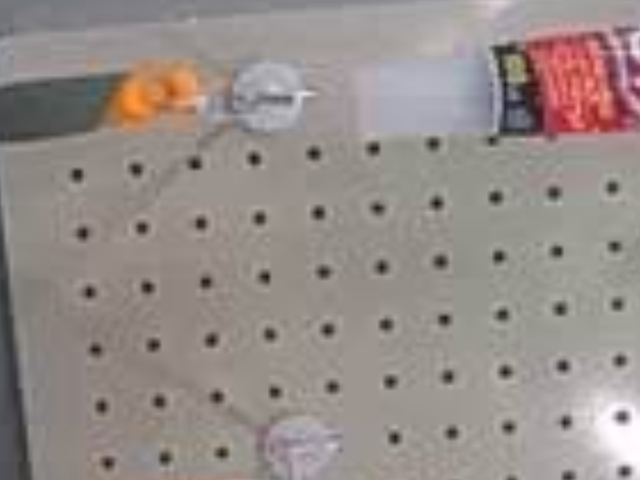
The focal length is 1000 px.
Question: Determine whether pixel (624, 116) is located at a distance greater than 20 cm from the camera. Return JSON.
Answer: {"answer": true}

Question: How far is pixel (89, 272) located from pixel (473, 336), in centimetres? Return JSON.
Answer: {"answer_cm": 19.2}

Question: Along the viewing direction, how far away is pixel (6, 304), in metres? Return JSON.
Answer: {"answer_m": 0.508}

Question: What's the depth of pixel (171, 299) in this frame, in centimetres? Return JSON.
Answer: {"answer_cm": 48.5}

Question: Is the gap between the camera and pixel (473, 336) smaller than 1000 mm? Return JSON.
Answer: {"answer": true}

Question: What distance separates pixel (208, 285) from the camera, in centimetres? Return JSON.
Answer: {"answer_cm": 48.6}

